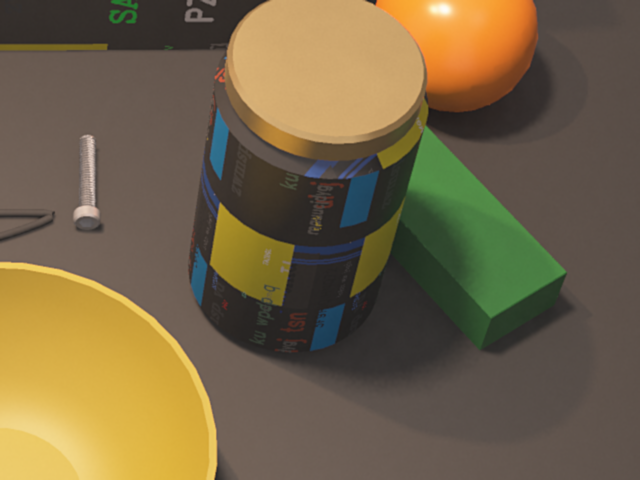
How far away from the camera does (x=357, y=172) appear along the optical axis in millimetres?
814

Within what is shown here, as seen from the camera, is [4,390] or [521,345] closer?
[4,390]

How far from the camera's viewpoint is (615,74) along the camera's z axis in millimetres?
1051

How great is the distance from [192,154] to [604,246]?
0.670ft

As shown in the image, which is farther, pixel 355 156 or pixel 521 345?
pixel 521 345

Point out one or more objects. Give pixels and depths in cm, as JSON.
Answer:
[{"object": "bolt", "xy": [87, 186], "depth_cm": 94.8}]

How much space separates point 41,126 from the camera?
3.207ft

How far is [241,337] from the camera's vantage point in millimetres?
910

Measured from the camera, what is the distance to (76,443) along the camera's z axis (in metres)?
0.869

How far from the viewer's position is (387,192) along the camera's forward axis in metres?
0.838

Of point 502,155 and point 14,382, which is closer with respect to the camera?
point 14,382

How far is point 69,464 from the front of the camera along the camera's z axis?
2.835 feet

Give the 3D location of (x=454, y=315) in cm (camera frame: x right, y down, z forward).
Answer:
(6.2, 3.5, 93.8)

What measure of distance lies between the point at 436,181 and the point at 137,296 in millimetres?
151

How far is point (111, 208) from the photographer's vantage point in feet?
3.129

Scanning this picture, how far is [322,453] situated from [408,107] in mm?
169

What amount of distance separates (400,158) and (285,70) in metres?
0.059

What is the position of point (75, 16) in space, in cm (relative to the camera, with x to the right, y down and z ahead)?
(-11.9, -10.9, 98.9)
